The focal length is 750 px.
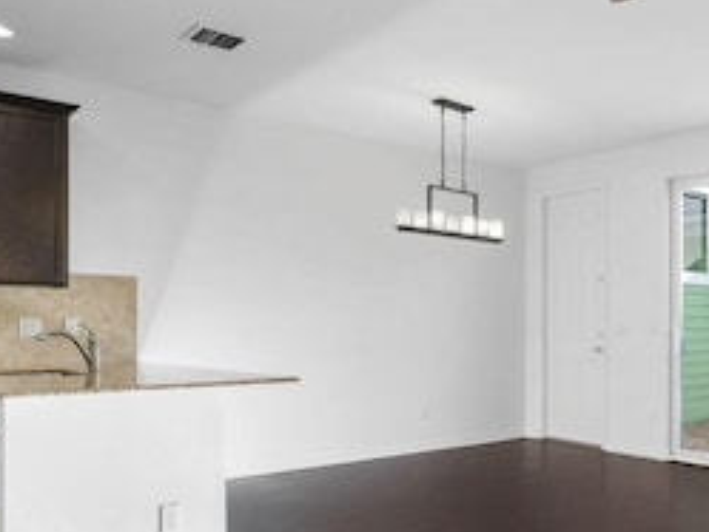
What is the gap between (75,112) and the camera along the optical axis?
17.5ft

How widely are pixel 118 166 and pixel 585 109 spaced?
10.6 ft

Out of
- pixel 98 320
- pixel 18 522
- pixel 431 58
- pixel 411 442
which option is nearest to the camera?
pixel 18 522

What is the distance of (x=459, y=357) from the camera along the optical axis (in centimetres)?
693

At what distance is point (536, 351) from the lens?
722cm

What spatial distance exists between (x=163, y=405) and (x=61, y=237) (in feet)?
6.69

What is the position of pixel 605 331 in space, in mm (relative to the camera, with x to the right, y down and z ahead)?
(2273, 593, 6442)

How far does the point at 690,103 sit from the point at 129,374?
3.96 m

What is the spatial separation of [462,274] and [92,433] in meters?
4.33

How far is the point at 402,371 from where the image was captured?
6.62m

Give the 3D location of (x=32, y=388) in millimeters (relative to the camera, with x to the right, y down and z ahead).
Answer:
(-1211, 503, 3330)

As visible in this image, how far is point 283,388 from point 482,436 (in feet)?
6.90

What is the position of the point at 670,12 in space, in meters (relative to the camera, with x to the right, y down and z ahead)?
(1.59, -1.27, 3.60)

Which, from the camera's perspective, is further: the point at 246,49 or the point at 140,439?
the point at 246,49

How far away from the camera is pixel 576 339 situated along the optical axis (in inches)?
269

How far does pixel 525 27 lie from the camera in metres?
3.92

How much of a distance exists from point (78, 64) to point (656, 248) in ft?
14.1

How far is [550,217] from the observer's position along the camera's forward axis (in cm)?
718

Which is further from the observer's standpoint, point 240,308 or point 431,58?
point 240,308

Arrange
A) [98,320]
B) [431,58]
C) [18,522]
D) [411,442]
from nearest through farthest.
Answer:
[18,522] < [431,58] < [98,320] < [411,442]

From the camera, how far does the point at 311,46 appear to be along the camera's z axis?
4.48 m

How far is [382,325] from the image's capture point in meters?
6.55

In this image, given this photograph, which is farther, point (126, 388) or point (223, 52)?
point (223, 52)
